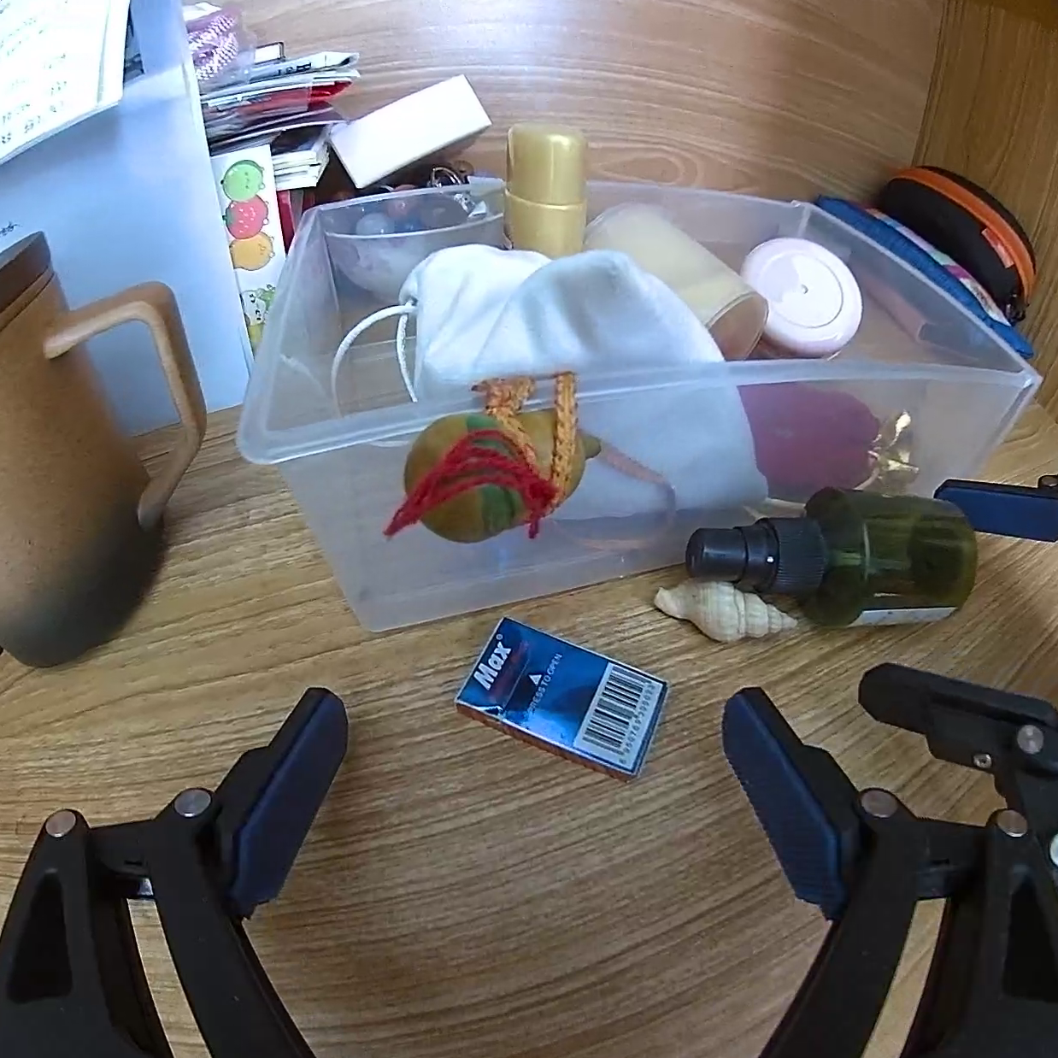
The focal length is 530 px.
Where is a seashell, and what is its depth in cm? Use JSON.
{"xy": [724, 609], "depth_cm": 13.6}
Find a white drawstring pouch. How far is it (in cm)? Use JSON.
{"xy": [570, 326], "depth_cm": 8.1}
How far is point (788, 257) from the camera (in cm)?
19.3
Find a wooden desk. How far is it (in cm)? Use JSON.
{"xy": [502, 924], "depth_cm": 9.6}
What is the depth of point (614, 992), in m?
0.09
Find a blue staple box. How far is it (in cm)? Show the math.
Pixel: (561, 710)
Endpoints: (475, 662), (655, 734)
Size in the image = √((655 - 475)² + (734 - 662)²) = 194 px
True size ≈ 4.8 cm
Distance from the camera = focal length × true size / size in the image = 530 × 4.8 / 194 = 13.1 cm
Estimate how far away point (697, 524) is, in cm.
14.4
